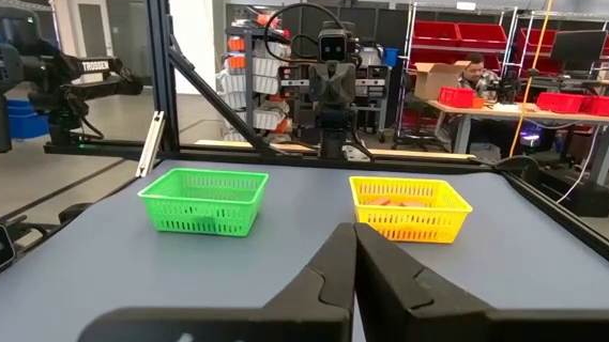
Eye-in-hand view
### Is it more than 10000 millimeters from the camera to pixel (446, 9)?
No

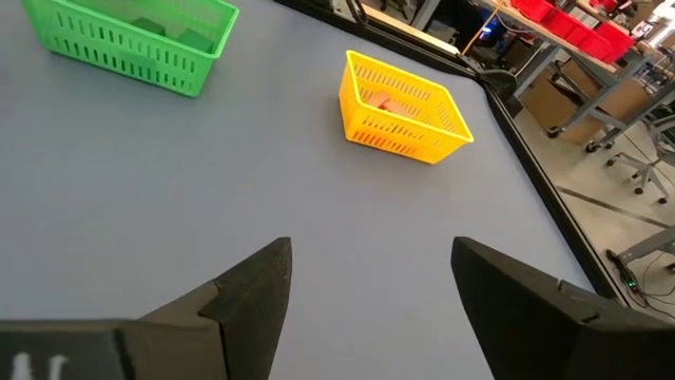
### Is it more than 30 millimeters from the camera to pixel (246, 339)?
Yes

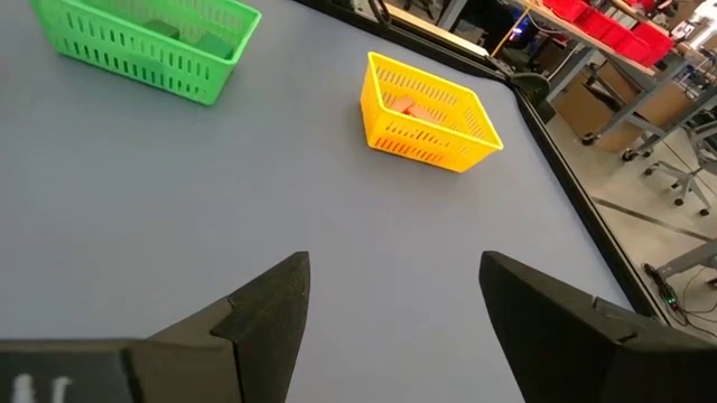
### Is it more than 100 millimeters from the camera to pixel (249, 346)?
No

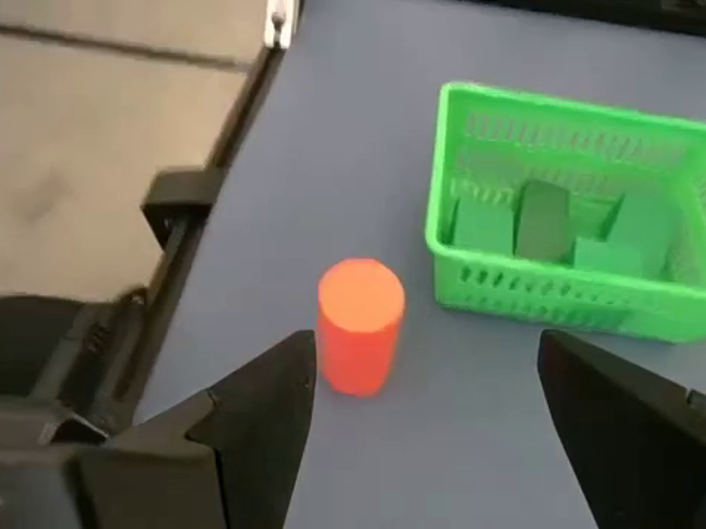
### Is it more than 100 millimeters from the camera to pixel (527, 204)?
Yes

